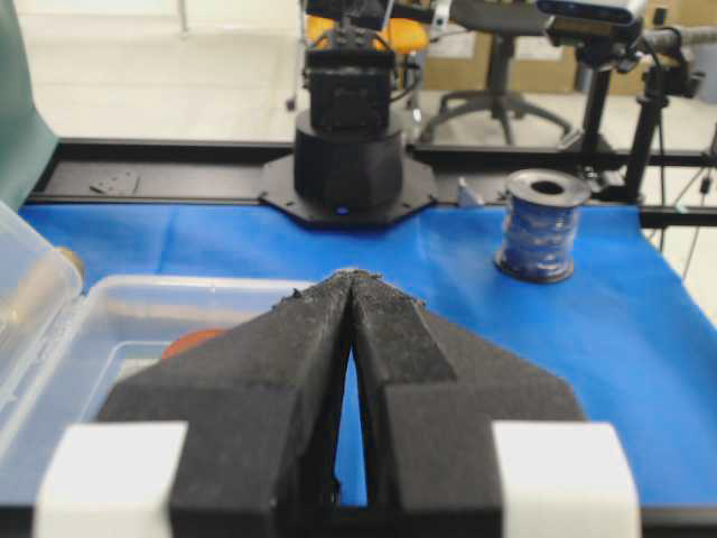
Input: Identify whichever of the surface at [520, 346] and the surface at [150, 406] lies farther from the camera.
Output: surface at [520, 346]
Input: Depth of the surface at [560, 482] from the viewer in centimetres?
Output: 7.5
Input: Checking: how far is the surface at [334, 231] from my camera right now in centimetres?
Output: 76.2
Input: Between the surface at [508, 312] and the surface at [275, 485], which is further from where the shot was taken?
Output: surface at [508, 312]
Input: Judging from the image, how far is the surface at [334, 231] from the surface at [560, 482] in centimetres?
Output: 69.0
Input: Camera distance of the surface at [193, 425] in centimetres?
Output: 8.9
Input: Please estimate how far the surface at [150, 406] lies from the surface at [508, 312]. [centimetres]
Output: 57.6
